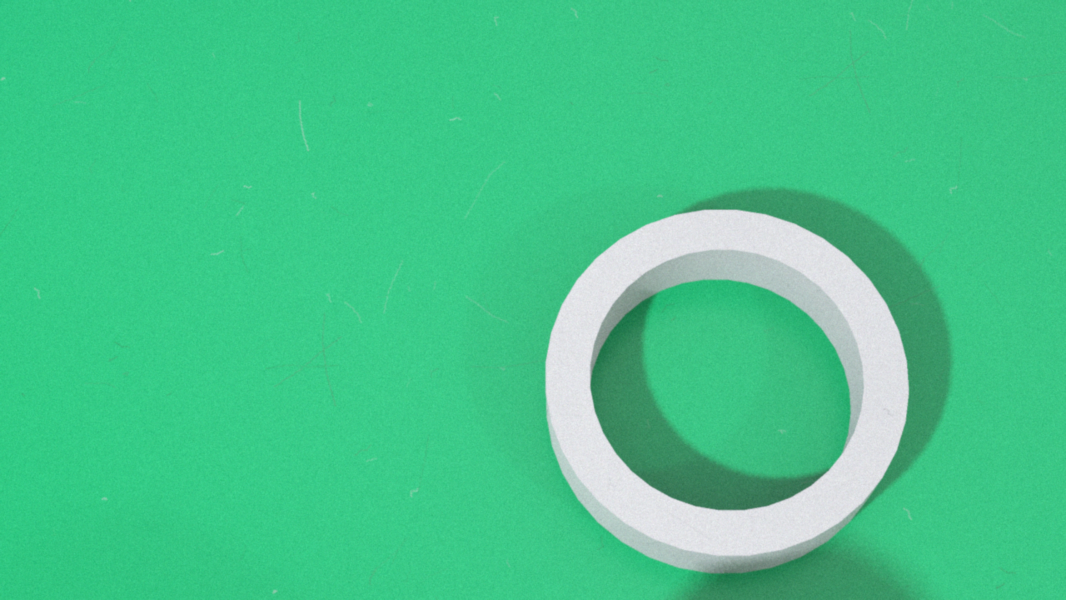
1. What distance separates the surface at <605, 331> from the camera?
~51.6 cm
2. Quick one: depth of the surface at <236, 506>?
~51.0 cm
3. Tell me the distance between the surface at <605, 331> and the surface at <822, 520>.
~8.4 cm
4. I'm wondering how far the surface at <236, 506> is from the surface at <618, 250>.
~13.1 cm
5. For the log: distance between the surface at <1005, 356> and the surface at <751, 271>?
~7.8 cm
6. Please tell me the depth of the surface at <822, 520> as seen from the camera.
~48.2 cm
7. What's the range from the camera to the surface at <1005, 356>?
~52.2 cm
